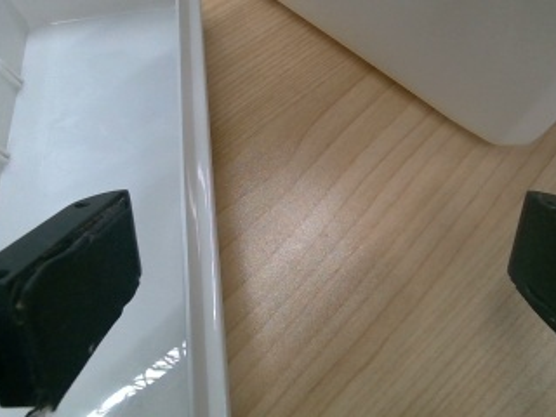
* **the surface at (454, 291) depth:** 4.7 in
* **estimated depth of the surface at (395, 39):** 5.2 in
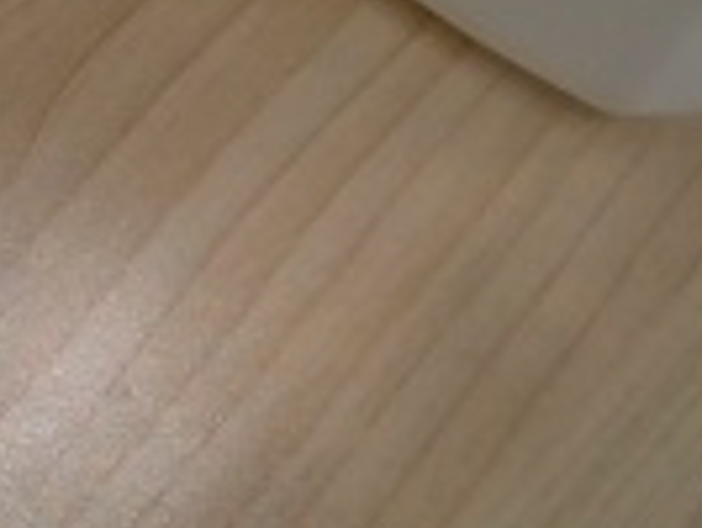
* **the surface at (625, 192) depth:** 6.2 in
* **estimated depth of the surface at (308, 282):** 5.7 in
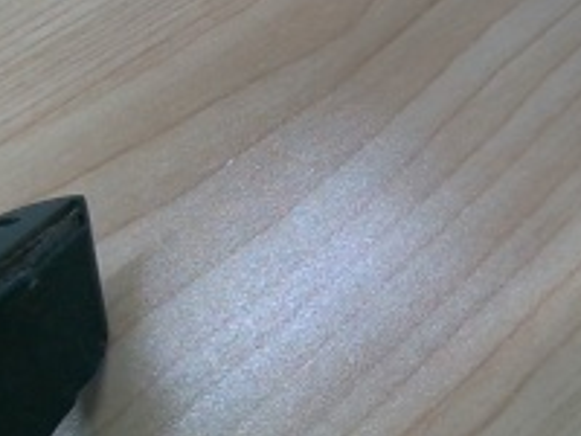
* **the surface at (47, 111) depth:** 4.7 in
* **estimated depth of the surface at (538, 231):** 4.0 in
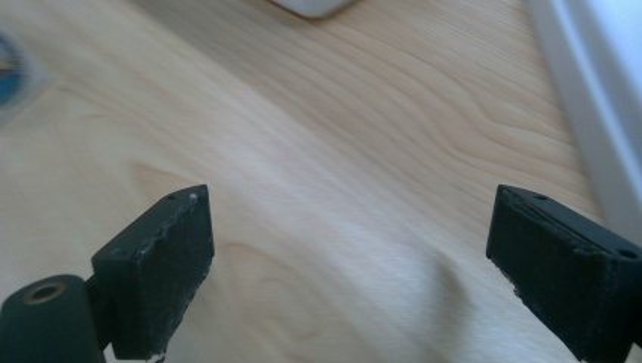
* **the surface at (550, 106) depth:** 6.1 in
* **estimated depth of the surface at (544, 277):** 2.8 in
